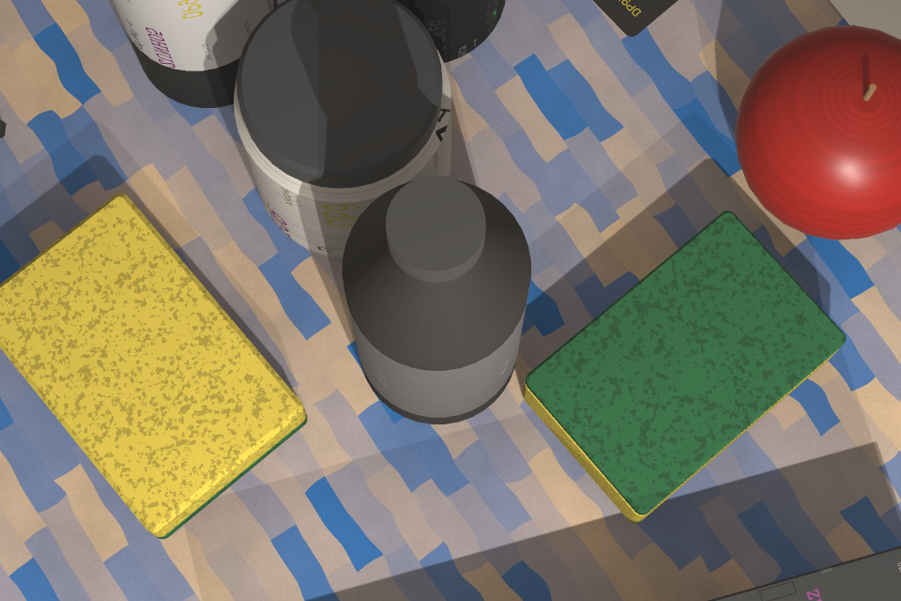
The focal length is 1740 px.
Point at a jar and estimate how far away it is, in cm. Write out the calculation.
Location: (340, 112)
Edges: (237, 129), (450, 129)
Size in the image = 450 − 237 = 213 px
Real size ≈ 7.6 cm
Distance = focal length × real size / size in the image = 1740 × 7.6 / 213 = 62.1 cm
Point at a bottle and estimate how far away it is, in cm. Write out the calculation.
Location: (436, 298)
Edges: (346, 300), (526, 300)
Size in the image = 526 − 346 = 180 px
Real size ≈ 5.8 cm
Distance = focal length × real size / size in the image = 1740 × 5.8 / 180 = 56.1 cm
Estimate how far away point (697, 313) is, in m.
0.651
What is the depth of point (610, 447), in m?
0.639
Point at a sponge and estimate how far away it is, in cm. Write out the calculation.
Location: (144, 366)
Edges: (45, 249), (236, 480)
Size in the image = √((236 − 45)² + (480 − 249)²) = 300 px
Real size ≈ 11.5 cm
Distance = focal length × real size / size in the image = 1740 × 11.5 / 300 = 66.7 cm
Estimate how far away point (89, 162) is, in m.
0.699
